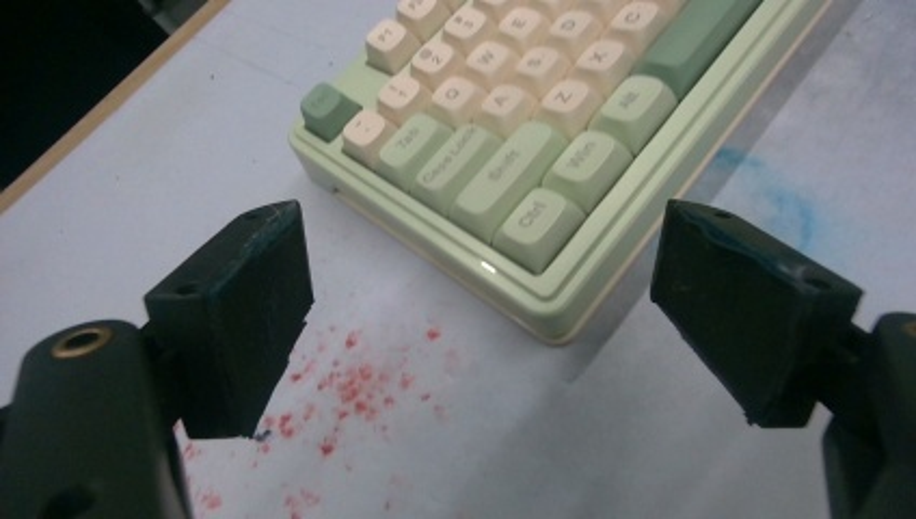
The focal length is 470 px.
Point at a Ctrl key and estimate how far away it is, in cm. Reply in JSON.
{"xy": [329, 109], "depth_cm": 17.8}
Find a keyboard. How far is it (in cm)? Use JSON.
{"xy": [513, 126], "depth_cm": 15.4}
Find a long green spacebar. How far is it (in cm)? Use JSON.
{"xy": [688, 46], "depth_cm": 14.1}
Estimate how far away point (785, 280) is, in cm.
7.1
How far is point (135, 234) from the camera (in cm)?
25.5
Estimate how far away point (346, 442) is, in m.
0.151
